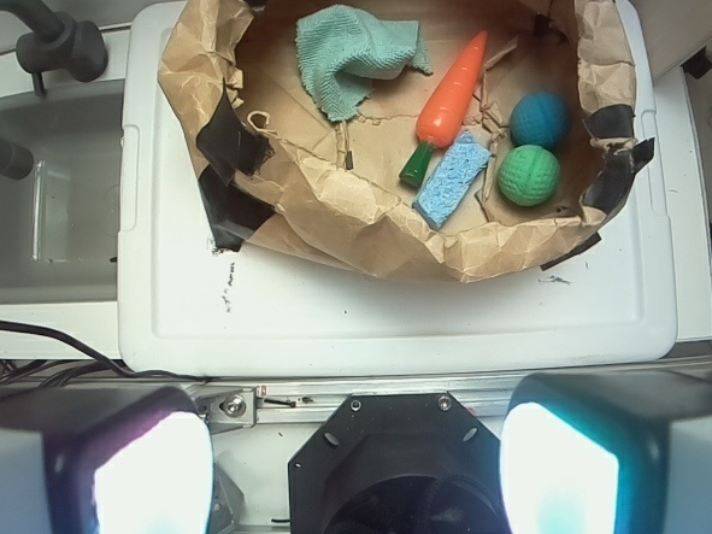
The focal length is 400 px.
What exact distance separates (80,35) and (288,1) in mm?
175

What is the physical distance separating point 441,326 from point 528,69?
208mm

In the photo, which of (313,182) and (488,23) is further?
(488,23)

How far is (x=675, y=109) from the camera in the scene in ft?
0.979

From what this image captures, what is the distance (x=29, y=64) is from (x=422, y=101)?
325 millimetres

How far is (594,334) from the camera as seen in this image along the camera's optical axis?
28.6 cm

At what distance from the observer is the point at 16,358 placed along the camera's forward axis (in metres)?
0.303

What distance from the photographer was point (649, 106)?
292 mm

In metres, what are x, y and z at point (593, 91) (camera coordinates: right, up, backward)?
(0.127, 0.094, -0.207)

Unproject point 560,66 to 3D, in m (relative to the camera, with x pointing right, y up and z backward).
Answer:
(0.153, 0.149, -0.289)

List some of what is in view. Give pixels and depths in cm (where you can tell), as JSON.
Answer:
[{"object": "brown paper basket", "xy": [377, 222]}, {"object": "white desk", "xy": [400, 307], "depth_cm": 28.8}, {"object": "orange toy carrot", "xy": [452, 91], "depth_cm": 28.4}, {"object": "blue sponge", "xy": [452, 177], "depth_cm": 28.1}, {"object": "blue cloth", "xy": [354, 53], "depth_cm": 26.1}]

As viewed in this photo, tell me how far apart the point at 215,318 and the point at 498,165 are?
0.240 m

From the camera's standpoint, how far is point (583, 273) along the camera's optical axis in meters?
0.290

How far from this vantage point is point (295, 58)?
0.995 ft

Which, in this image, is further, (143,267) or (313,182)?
(143,267)

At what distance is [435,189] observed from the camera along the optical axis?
28.0 cm

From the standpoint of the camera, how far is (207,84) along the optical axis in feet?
0.685

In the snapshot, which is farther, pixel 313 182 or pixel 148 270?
pixel 148 270
